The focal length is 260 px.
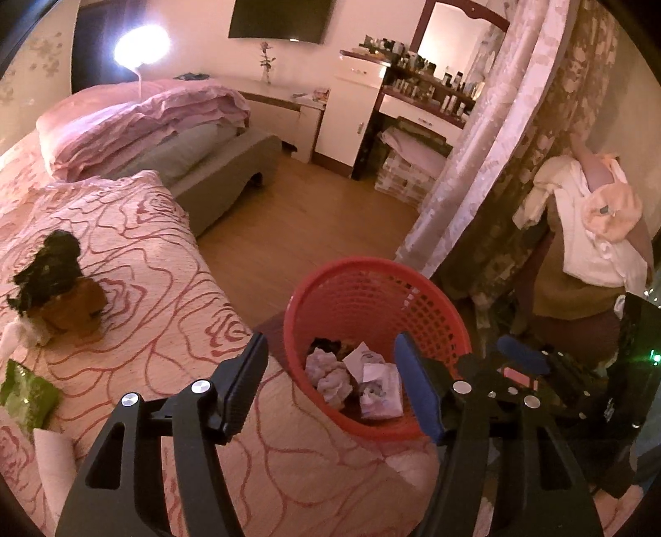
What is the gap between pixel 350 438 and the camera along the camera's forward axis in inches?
5.23

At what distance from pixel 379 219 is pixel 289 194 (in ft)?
1.655

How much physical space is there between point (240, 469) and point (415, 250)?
2.853ft

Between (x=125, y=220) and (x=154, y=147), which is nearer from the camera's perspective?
(x=125, y=220)

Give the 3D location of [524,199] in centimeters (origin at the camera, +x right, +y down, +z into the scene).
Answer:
(60.1, -21.9, 60.8)

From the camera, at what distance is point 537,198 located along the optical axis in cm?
53.5

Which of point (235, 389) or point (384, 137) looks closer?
point (235, 389)

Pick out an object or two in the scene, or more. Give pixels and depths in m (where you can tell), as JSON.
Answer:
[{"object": "green wrapper", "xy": [27, 395]}, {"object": "pink rose-pattern spread", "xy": [156, 264], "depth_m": 0.174}, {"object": "red plastic mesh basket", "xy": [434, 306]}, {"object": "plush toy", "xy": [52, 285]}]

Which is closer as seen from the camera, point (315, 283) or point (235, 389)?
point (235, 389)

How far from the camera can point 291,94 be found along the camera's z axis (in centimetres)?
147.3

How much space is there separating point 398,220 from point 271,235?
720 mm

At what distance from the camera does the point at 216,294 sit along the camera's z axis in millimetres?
177

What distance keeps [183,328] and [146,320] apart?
30mm

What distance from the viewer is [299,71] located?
1536 millimetres

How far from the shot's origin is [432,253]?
786mm

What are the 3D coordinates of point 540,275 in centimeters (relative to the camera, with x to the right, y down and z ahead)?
(56.1, 1.5, 51.6)

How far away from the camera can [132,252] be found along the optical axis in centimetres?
17.4

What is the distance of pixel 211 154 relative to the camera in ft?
2.986
